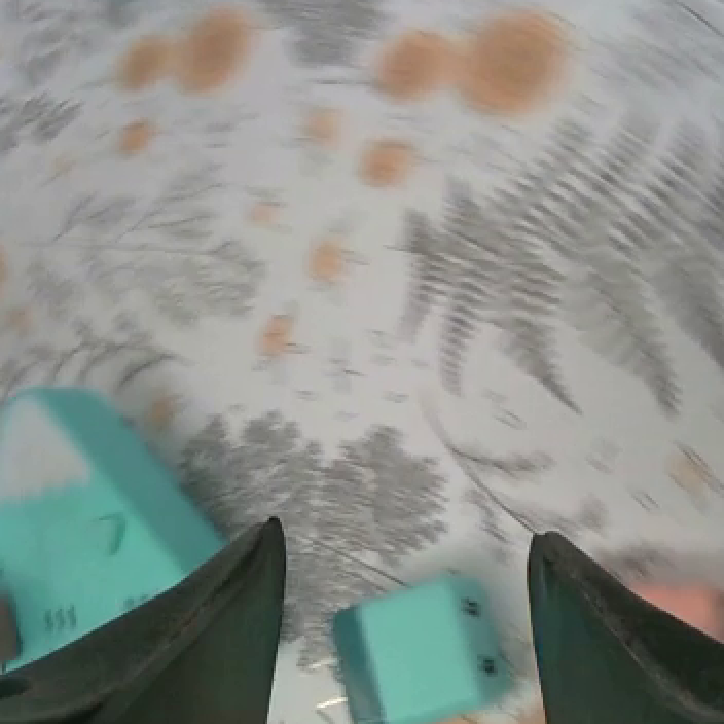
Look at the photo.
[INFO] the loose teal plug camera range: 240 millimetres
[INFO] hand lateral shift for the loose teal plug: 2 millimetres to the right
